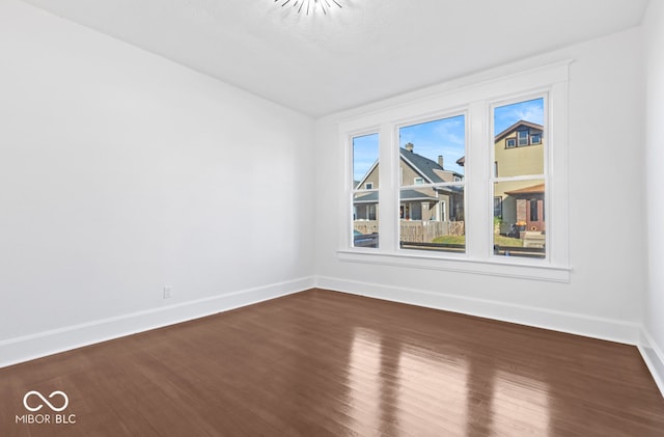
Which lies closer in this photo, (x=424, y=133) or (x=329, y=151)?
(x=424, y=133)

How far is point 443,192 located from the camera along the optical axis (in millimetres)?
4211

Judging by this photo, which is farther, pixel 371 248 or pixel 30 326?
pixel 371 248

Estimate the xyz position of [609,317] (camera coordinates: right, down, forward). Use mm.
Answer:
(2623, 932, 3000)

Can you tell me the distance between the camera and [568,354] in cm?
266

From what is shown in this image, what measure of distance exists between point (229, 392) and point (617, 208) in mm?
3675

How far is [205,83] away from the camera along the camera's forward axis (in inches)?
151

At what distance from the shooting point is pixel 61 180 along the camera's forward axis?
2758 mm

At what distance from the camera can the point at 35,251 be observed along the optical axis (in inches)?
104

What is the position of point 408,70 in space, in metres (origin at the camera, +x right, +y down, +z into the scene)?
(0.89, -1.73, 3.71)

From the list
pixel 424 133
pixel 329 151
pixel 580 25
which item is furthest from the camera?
pixel 329 151

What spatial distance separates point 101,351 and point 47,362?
1.14ft

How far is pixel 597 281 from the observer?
10.1 ft

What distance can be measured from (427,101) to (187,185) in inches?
126

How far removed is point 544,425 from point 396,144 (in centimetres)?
363

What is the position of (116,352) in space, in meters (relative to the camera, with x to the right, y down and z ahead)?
(-1.85, 1.15, 2.72)

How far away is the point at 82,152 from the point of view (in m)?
2.87

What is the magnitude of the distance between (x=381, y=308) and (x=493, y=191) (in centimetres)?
198

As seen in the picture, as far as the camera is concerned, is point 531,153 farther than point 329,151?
No

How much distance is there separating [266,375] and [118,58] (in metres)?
3.25

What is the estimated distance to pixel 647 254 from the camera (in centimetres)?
270

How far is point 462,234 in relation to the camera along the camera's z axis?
4.03 m

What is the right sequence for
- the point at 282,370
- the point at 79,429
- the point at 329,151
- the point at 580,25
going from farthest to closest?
the point at 329,151, the point at 580,25, the point at 282,370, the point at 79,429
